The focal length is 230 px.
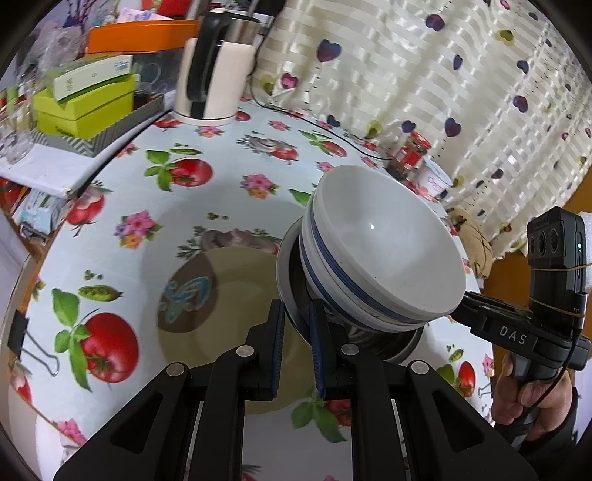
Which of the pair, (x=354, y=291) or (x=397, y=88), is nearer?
(x=354, y=291)

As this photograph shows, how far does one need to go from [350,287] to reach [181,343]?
5.32 inches

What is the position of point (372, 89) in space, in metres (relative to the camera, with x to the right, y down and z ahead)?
(0.212, -0.429, 0.477)

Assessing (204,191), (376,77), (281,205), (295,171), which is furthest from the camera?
(376,77)

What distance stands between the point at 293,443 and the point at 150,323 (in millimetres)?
171

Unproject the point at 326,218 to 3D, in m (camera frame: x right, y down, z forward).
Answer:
(0.015, -0.014, 0.103)

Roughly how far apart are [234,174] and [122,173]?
17.3 centimetres

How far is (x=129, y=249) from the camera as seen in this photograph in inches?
7.83

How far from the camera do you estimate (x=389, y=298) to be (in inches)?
3.53

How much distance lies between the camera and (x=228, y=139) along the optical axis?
37.2cm

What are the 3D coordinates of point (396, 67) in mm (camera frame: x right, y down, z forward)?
(272, -480, 414)

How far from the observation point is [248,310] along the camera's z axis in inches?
7.65

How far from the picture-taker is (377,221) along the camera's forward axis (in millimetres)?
160

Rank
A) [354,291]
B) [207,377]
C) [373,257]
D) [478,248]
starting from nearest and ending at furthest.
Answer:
[207,377] → [354,291] → [373,257] → [478,248]

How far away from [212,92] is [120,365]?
0.431 meters

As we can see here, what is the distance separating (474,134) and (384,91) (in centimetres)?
29.9

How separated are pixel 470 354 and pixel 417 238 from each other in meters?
0.329

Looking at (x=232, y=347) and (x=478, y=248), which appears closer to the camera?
(x=232, y=347)

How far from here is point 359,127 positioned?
0.589 meters

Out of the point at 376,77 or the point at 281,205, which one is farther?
the point at 376,77

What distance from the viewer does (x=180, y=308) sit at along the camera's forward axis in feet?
0.535

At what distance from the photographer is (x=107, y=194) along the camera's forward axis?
0.219 metres

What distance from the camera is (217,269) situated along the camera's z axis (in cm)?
19.6
